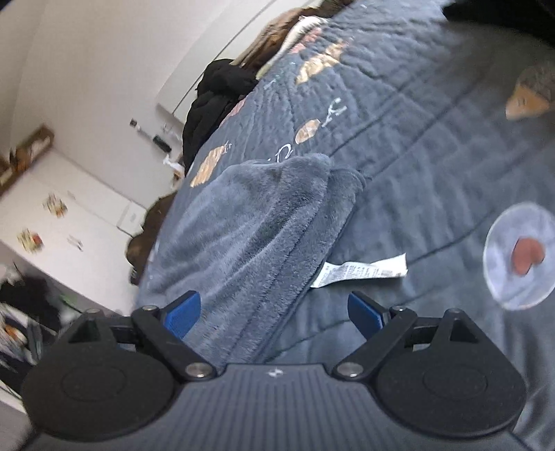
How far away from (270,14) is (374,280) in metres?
1.70

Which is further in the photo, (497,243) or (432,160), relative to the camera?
(432,160)

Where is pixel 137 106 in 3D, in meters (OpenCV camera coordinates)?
(-1.098, -1.011, 1.664)

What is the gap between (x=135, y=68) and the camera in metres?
1.43

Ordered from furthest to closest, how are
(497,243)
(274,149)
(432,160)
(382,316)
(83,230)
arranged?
(83,230) > (274,149) > (432,160) > (497,243) > (382,316)

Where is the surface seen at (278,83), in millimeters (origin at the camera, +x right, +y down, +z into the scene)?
(10, -558, 846)

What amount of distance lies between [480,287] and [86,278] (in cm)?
224.9

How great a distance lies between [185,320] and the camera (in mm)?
110

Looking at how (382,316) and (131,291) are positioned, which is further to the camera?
(131,291)

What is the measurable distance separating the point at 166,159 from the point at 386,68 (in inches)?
70.53

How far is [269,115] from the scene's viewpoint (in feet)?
2.24

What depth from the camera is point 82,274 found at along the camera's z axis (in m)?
1.61

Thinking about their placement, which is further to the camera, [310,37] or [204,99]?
[204,99]

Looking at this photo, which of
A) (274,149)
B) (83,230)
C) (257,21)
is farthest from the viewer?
(83,230)

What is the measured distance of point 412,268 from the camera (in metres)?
0.17

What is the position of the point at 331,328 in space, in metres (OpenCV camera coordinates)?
(0.044, 0.075, 0.191)

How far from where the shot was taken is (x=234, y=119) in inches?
40.78

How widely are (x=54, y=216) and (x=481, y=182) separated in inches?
98.15

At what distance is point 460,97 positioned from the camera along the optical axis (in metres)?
0.19

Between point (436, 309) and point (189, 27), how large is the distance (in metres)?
1.94

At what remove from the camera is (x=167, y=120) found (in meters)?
1.77

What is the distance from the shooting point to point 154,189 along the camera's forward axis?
226.5cm

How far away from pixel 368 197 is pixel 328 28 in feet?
3.33
